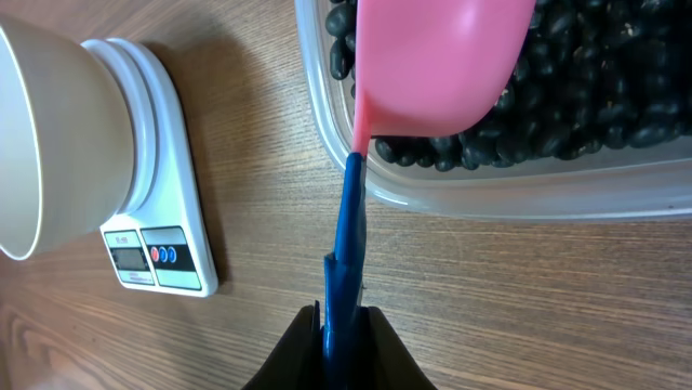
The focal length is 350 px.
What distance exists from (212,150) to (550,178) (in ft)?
0.777

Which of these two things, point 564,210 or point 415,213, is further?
point 415,213

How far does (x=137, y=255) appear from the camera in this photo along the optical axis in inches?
12.65

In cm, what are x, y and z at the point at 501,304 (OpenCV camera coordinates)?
(7.7, 5.4, 17.0)

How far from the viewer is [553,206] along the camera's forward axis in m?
0.091

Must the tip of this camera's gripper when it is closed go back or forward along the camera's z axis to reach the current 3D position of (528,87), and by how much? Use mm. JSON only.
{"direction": "forward", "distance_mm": 18}

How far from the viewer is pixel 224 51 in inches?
9.70

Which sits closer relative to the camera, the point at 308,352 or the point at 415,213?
the point at 308,352

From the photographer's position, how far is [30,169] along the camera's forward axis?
0.302m

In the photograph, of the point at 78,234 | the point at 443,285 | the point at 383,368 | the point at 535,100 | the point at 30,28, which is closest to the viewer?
the point at 383,368

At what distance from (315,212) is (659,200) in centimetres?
17.1

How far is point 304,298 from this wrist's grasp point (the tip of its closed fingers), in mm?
153

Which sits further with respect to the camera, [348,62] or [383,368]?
[348,62]

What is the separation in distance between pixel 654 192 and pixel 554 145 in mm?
30

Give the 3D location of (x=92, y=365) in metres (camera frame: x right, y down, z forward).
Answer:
(-0.352, 0.241, 0.488)

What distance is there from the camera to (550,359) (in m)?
0.161

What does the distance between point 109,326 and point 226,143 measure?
336 mm

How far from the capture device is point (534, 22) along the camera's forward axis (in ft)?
0.371

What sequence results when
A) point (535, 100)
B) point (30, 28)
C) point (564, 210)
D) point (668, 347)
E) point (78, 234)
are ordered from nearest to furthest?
point (564, 210) → point (535, 100) → point (668, 347) → point (30, 28) → point (78, 234)

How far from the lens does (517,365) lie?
170 mm

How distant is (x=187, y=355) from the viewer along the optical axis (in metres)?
0.341

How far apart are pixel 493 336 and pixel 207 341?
25.3 cm

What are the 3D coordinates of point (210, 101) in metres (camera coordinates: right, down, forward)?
(-0.099, -0.070, 0.263)

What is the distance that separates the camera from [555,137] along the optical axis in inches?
4.08

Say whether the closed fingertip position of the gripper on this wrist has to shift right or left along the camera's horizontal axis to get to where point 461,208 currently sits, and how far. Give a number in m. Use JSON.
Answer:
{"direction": "right", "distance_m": 0.036}

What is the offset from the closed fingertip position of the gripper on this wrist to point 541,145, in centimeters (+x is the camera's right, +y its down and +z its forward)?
(6.1, -5.0, 1.1)

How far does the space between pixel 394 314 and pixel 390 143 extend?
0.120 m
